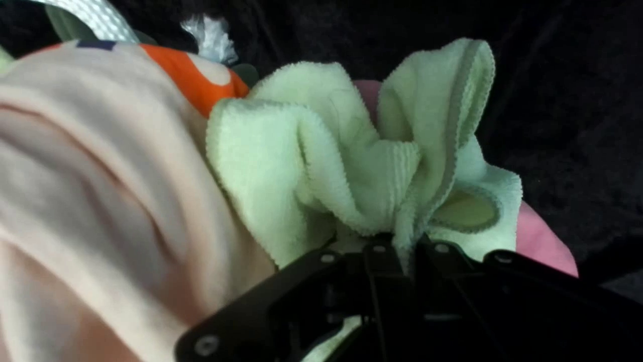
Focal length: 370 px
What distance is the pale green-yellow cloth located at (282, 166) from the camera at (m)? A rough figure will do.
0.14 m
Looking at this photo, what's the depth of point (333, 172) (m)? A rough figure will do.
0.14 m
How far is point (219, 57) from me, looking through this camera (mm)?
210 mm
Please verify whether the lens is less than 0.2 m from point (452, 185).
yes
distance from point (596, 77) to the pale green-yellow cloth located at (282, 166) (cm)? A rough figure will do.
21 cm
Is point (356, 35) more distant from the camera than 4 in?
yes
